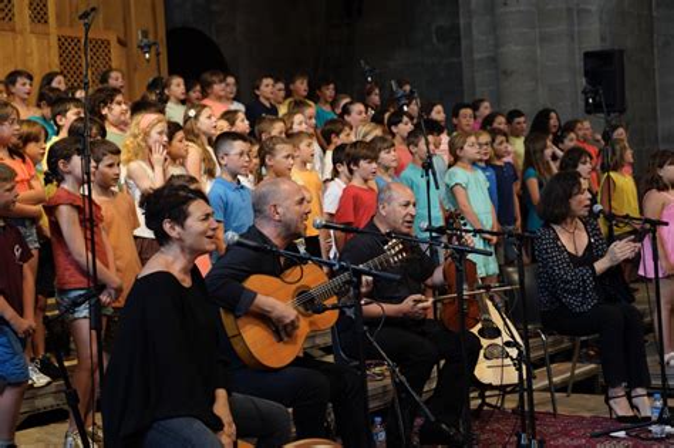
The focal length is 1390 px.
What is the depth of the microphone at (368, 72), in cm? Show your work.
Edge pixels: (362, 59), (370, 83)
Actual size across the view ≈ 20.6 cm
Size in pixels = √((370 − 362)² + (83 − 59)²) = 25 px
Distance = focal length × actual size ÷ size in pixels = 1390 × 20.6 ÷ 25 = 1145.4 cm
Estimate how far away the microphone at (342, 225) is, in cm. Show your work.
Edge pixels: (315, 224), (363, 228)
Actual size across the view ≈ 21.4 cm
Size in pixels = √((363 − 315)² + (228 − 224)²) = 48 px
Distance = focal length × actual size ÷ size in pixels = 1390 × 21.4 ÷ 48 = 619.7 cm
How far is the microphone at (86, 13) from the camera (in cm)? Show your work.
Edge pixels: (77, 14), (97, 11)
Actual size across the view ≈ 11.0 cm
Size in pixels = √((97 − 77)² + (14 − 11)²) = 20 px
Distance = focal length × actual size ÷ size in pixels = 1390 × 11.0 ÷ 20 = 764.5 cm
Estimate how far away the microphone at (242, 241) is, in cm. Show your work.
Edge pixels: (224, 241), (281, 250)
Actual size across the view ≈ 25.1 cm
Size in pixels = √((281 − 224)² + (250 − 241)²) = 58 px
Distance = focal length × actual size ÷ size in pixels = 1390 × 25.1 ÷ 58 = 601.5 cm
